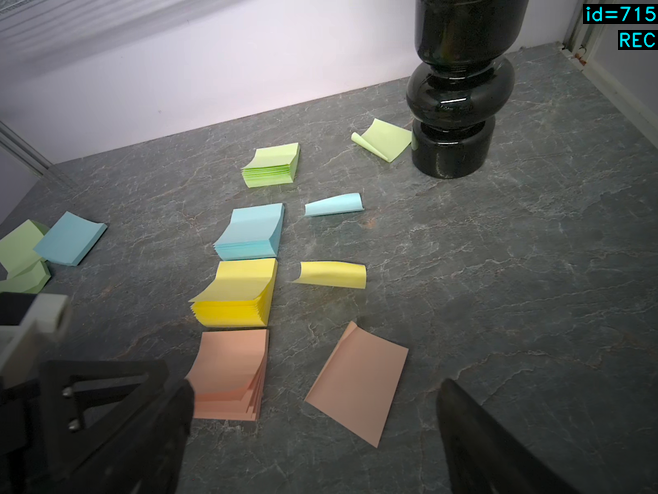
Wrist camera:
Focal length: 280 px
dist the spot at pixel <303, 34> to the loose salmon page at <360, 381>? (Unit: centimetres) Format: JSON {"answer_cm": 49.9}
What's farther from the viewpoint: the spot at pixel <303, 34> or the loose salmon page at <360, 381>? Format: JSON {"answer": "spot at pixel <303, 34>"}
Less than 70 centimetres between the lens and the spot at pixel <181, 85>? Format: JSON {"answer": true}
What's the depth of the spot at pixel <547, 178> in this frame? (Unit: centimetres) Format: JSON {"answer_cm": 32.5}
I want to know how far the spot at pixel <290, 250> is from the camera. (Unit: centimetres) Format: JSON {"answer_cm": 35.0}
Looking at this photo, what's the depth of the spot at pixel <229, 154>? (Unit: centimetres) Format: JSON {"answer_cm": 49.7}
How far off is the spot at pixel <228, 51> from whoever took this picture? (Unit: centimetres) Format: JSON {"answer_cm": 48.3}
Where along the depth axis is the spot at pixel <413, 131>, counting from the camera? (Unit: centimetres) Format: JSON {"answer_cm": 35.2}
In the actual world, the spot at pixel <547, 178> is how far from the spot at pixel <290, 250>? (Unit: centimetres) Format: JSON {"answer_cm": 30.4}
